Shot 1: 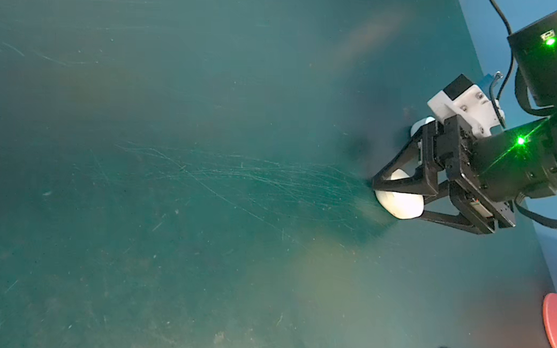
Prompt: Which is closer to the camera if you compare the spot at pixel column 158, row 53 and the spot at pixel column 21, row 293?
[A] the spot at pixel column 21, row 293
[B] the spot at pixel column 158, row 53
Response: [A] the spot at pixel column 21, row 293

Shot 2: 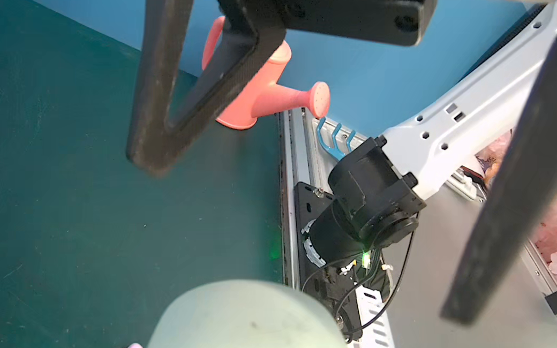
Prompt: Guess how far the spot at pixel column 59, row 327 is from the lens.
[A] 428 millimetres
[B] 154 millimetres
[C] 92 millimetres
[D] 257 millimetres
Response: [D] 257 millimetres

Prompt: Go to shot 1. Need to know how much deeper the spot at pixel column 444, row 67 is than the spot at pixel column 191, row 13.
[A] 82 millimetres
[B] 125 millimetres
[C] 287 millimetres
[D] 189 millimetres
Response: [C] 287 millimetres

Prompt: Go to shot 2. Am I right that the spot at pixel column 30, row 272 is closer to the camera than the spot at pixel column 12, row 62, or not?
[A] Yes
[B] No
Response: [A] Yes

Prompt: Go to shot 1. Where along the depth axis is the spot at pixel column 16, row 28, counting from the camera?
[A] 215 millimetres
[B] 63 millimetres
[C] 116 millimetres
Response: [A] 215 millimetres

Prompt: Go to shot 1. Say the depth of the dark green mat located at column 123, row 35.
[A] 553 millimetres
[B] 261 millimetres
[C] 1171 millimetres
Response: [B] 261 millimetres

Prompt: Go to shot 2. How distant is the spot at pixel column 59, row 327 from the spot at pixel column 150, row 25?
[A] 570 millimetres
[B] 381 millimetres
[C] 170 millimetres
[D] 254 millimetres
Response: [D] 254 millimetres

